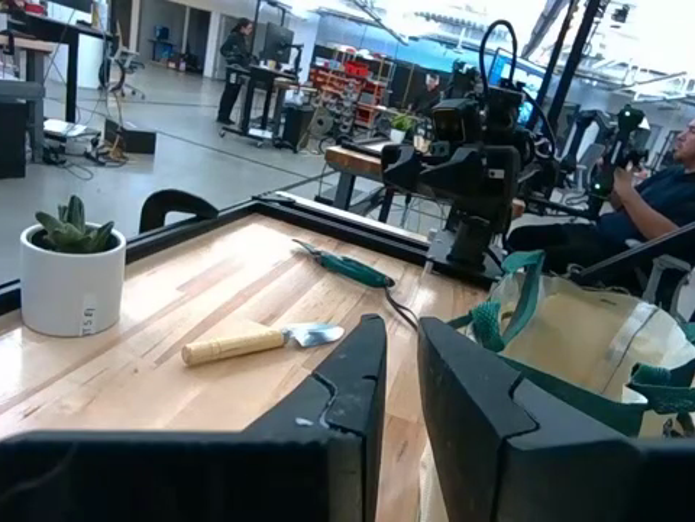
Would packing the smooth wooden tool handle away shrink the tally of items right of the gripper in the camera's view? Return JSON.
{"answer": "no"}
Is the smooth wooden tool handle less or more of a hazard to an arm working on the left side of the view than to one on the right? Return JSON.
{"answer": "more"}
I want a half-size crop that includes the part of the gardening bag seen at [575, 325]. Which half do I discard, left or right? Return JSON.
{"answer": "left"}
